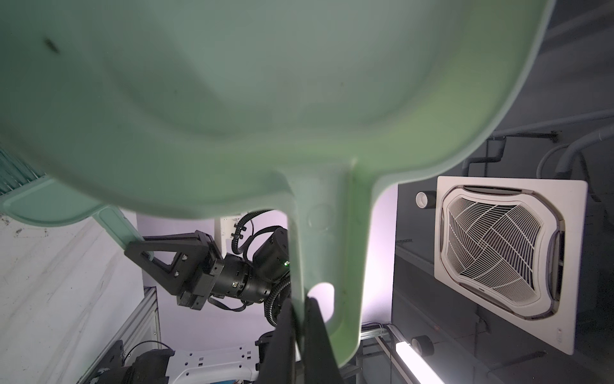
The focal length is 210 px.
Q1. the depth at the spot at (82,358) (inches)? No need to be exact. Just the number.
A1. 17

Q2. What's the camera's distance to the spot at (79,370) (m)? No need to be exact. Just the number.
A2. 0.42

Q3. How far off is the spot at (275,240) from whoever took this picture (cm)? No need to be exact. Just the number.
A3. 33

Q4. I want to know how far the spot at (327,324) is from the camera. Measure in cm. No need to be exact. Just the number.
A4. 9

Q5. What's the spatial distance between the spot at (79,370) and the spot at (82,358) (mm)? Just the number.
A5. 18

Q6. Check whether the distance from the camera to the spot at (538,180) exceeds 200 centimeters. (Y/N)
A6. N

